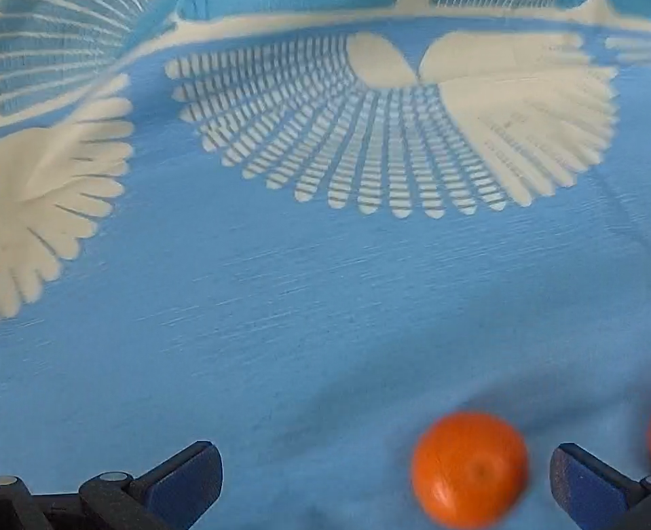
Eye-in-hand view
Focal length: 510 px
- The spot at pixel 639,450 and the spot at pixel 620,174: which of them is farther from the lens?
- the spot at pixel 620,174
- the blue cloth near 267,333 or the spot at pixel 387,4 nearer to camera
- the blue cloth near 267,333
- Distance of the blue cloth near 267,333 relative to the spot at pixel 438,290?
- 7.1cm
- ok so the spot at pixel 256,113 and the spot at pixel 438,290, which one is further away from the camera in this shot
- the spot at pixel 256,113
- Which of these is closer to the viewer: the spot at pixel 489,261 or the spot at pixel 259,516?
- the spot at pixel 259,516
